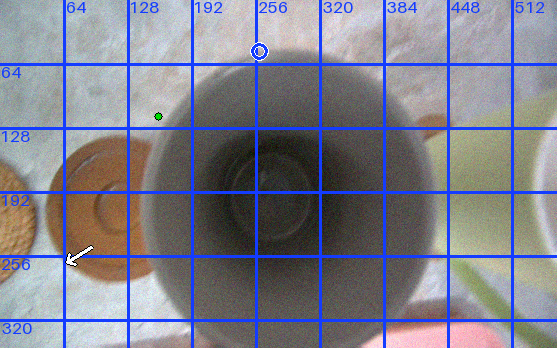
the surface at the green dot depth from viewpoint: 172 mm.
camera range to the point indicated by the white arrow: 155 mm.
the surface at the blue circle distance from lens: 178 mm.
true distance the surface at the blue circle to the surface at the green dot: 106 mm.
